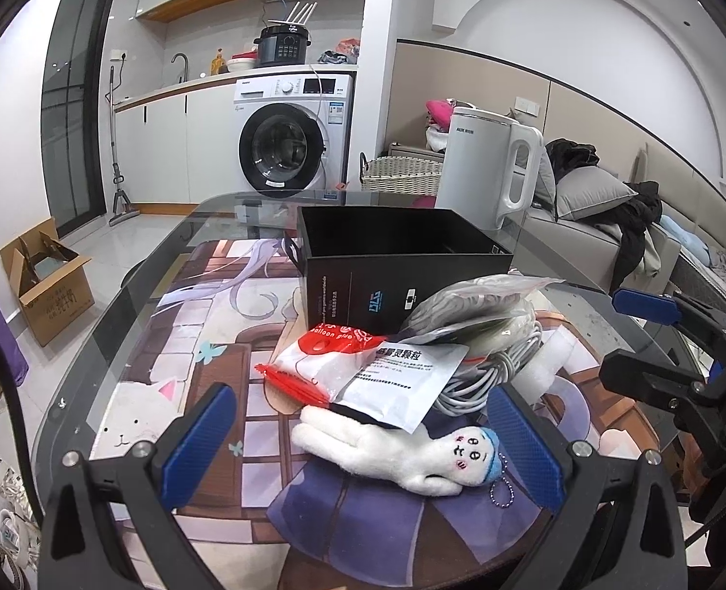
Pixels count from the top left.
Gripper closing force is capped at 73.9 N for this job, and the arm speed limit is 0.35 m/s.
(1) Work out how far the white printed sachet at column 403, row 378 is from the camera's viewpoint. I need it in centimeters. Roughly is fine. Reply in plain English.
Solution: Looks like 17 centimetres.
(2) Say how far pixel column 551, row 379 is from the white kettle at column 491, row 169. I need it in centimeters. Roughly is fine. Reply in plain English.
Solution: Looks like 43 centimetres.
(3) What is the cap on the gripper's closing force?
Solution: 73.9 N
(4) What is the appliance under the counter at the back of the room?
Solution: It is a white front-loading washing machine with a dark round door.
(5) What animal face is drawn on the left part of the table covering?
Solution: A white cat's face with a pink ear is drawn there.
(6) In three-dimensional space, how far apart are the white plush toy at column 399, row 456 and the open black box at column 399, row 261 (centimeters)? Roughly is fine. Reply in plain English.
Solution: 13 centimetres or so.
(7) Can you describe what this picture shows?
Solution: A gripper's blue-padded fingers reach toward a glass table holding a plush doll, packets, a cable, a black box and a white kettle, with a washing machine and a sofa in the room behind.
